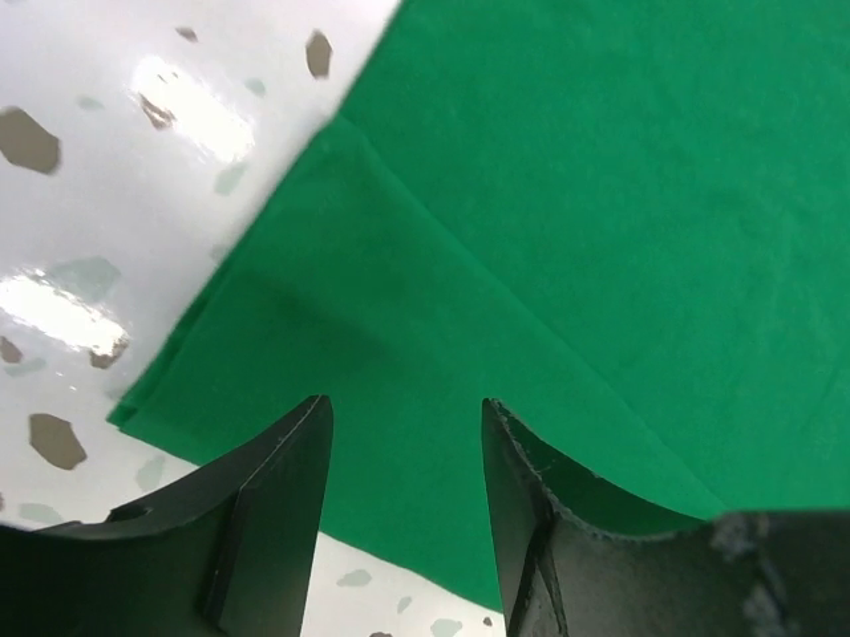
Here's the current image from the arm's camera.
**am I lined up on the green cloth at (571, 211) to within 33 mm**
No

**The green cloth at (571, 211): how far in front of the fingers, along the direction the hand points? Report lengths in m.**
0.093 m

